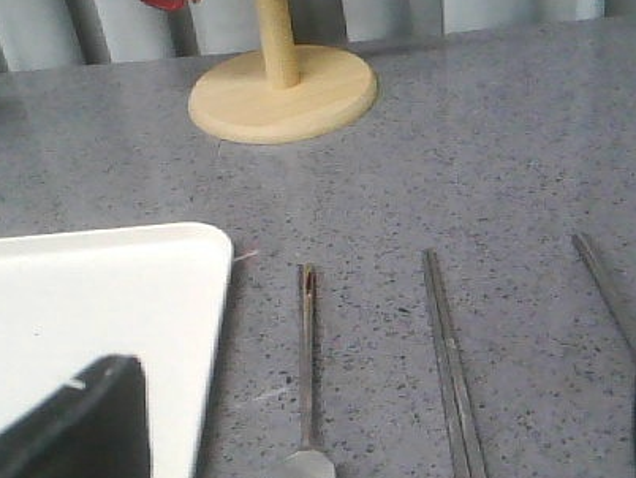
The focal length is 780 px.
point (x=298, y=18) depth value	28.4 in
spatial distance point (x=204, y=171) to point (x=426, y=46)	9.6 in
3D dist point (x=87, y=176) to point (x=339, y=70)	8.3 in
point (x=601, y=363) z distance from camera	14.5 in
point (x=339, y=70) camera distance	24.6 in
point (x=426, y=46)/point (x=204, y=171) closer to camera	point (x=204, y=171)
